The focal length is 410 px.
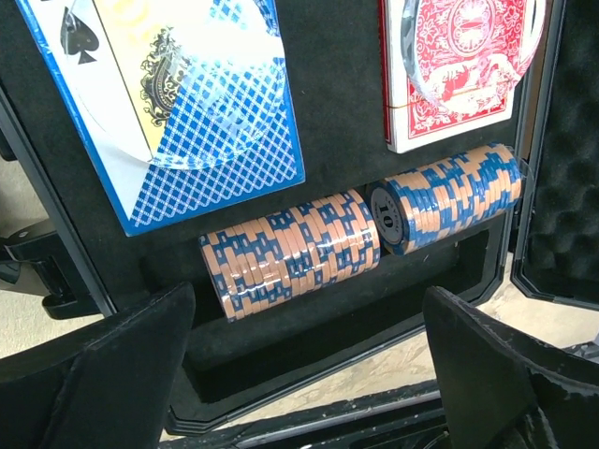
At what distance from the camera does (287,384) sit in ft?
0.70

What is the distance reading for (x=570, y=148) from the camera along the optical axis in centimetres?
20.7

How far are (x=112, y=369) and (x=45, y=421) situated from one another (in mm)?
22

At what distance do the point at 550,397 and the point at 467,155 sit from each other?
0.14 m

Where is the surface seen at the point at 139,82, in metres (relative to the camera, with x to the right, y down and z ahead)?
(-0.044, -0.039, 0.115)

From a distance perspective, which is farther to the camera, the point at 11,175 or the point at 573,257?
the point at 573,257

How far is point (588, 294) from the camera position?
23.1 centimetres

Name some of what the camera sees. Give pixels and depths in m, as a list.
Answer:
- red deck [413, 122]: 0.162 m
- blue deck [226, 178]: 0.140 m

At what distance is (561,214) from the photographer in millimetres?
228

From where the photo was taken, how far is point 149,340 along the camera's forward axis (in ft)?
0.37

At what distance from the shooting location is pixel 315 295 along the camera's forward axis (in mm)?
220

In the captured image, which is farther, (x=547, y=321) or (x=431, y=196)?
(x=547, y=321)

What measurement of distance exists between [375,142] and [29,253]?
13.3 cm

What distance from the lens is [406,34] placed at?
14.3cm

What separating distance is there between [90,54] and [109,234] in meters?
0.06

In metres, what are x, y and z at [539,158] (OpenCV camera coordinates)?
(0.126, -0.035, 0.202)

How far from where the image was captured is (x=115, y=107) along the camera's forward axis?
11.6 centimetres

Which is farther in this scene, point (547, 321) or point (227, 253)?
point (547, 321)
